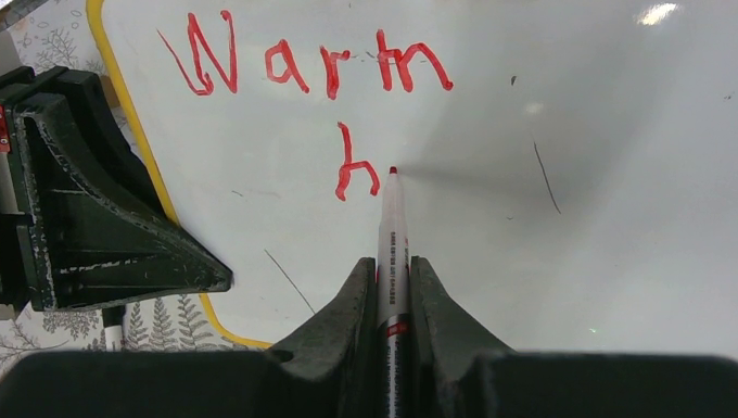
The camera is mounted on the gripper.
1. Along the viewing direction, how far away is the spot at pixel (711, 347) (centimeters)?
20.4 cm
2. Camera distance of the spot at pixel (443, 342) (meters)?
0.081 m
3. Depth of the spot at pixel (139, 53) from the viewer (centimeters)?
18.9 cm
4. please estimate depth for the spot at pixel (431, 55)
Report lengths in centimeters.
16.2 cm
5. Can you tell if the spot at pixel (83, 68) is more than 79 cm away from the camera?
No
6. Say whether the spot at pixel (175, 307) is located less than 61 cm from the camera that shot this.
Yes
